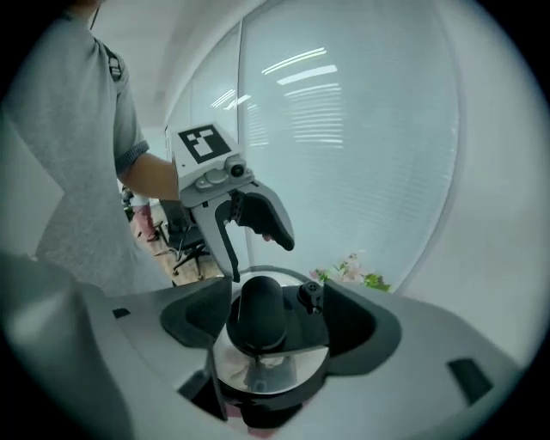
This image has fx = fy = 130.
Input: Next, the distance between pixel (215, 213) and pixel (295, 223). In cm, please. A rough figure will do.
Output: 60 cm
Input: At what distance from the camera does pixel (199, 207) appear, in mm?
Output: 132 mm
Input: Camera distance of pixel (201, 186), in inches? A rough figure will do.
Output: 5 in
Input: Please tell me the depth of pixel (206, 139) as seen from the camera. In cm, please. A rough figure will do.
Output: 14 cm
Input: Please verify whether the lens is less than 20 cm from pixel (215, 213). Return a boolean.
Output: True
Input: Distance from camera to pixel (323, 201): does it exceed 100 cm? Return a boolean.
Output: False
